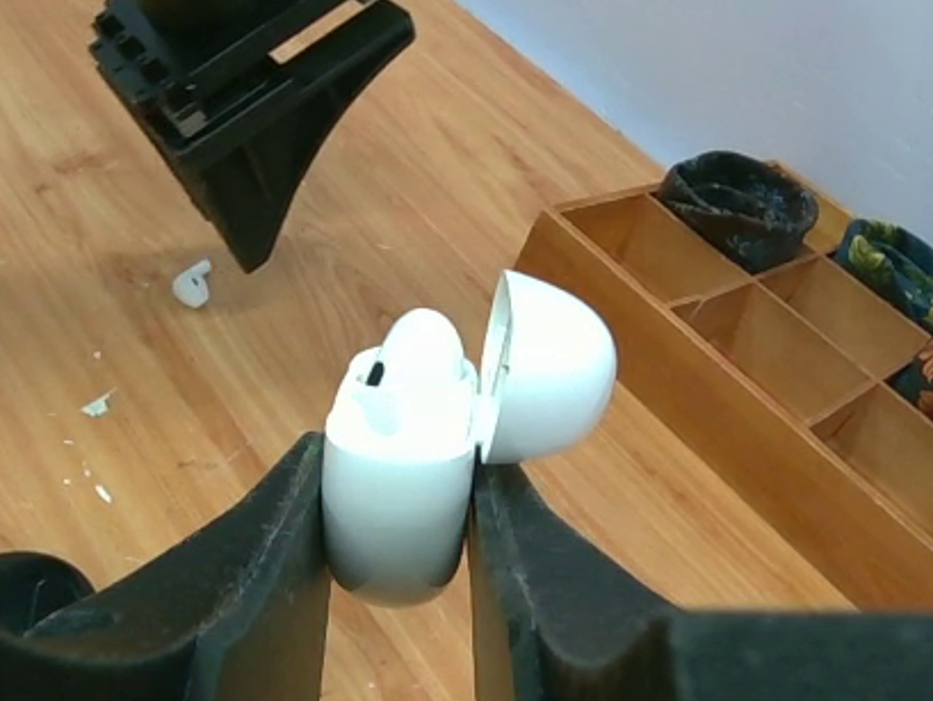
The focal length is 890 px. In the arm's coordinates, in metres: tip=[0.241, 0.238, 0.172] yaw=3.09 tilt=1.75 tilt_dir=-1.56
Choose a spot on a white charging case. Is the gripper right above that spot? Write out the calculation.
White charging case: at (409, 437)
Going straight down, the gripper lands at: (401, 455)
Gap right in the image: about -0.005 m
Gap up in the image: about -0.016 m (measured in the arm's xy plane; from this camera angle, the point appears above the landing spot)
Image right, in the arm's axes = (cos(yaw), sin(yaw)) = (cos(3.09), sin(3.09)) = (-0.999, 0.052)
Image up, in the arm's axes = (-sin(yaw), cos(yaw)) = (-0.052, -0.999)
Move = gap right * image right + gap up * image up = -0.005 * (-0.999, 0.052) + (-0.016) * (-0.052, -0.999) = (0.006, 0.016) m
Target = tip + move = (0.241, 0.238) + (0.006, 0.016) = (0.247, 0.254) m
Distance to move = sqrt(0.006^2 + 0.016^2) = 0.017 m
Lined up (within 0.02 m)? 0.017 < 0.02, so yes
